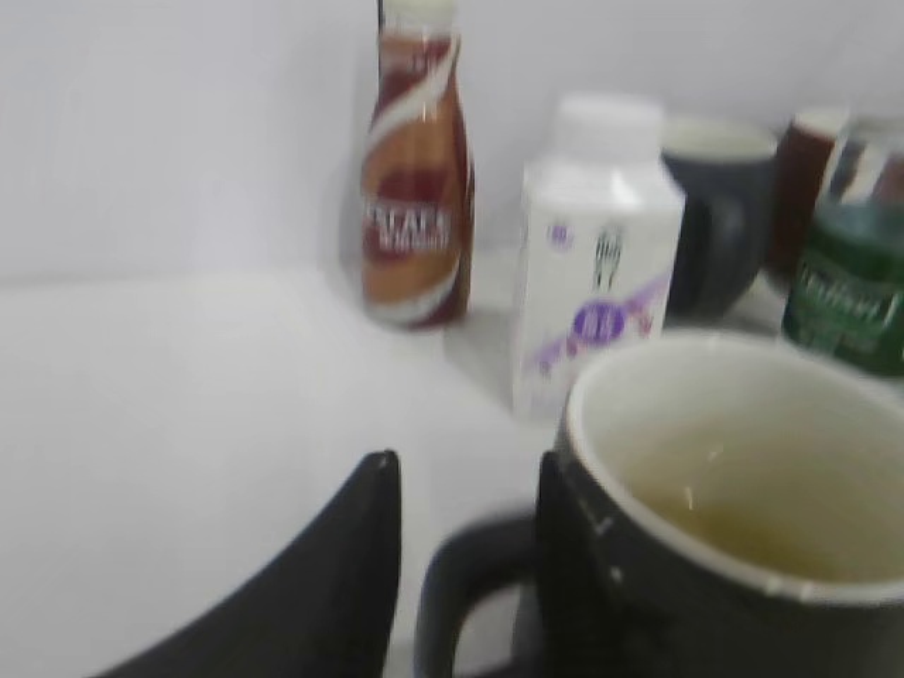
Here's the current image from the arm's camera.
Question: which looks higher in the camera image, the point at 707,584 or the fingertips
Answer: In the camera image, the fingertips appear higher than the point at 707,584.

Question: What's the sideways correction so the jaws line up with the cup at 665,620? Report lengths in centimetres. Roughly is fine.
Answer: Estimate: 2 centimetres to the right.

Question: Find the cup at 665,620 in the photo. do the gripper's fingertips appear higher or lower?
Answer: In the photo, the gripper's fingertips appear higher than the cup at 665,620.

